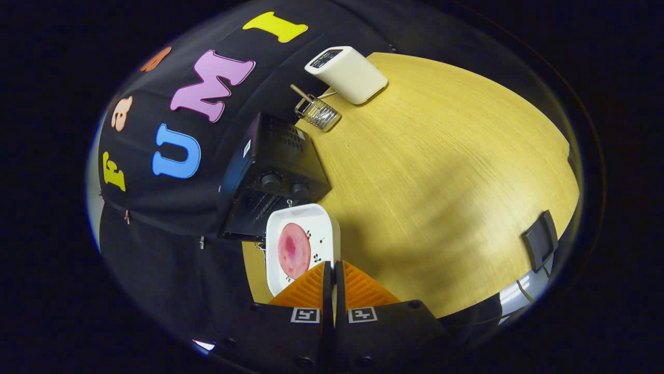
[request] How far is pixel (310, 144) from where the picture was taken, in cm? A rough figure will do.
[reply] 44 cm, roughly.
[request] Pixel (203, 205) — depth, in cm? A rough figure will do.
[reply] Looks like 83 cm.
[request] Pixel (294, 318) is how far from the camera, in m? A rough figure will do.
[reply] About 0.06 m from the camera.
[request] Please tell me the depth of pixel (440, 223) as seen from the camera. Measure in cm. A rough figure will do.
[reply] About 21 cm from the camera.
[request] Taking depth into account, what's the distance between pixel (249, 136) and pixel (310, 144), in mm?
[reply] It's about 169 mm.
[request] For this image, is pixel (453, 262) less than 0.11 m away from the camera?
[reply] nope
